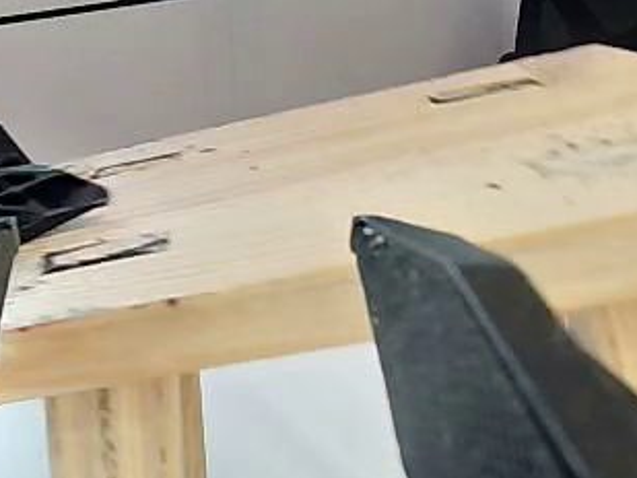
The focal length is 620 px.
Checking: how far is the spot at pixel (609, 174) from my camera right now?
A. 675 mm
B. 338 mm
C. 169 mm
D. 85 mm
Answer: C.
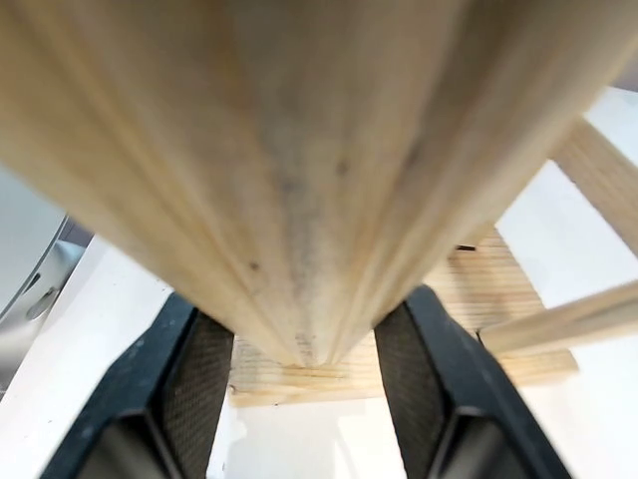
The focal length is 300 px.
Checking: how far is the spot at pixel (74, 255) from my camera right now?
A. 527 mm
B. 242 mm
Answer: B.
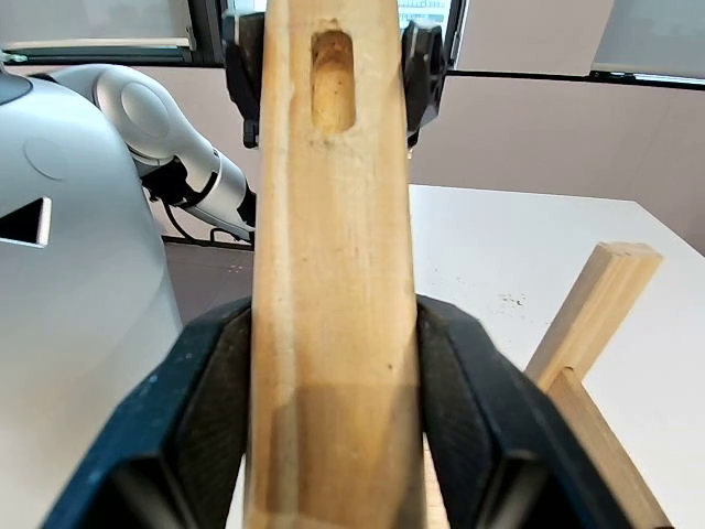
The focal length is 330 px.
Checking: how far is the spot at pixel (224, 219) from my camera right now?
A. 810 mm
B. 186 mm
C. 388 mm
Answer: C.
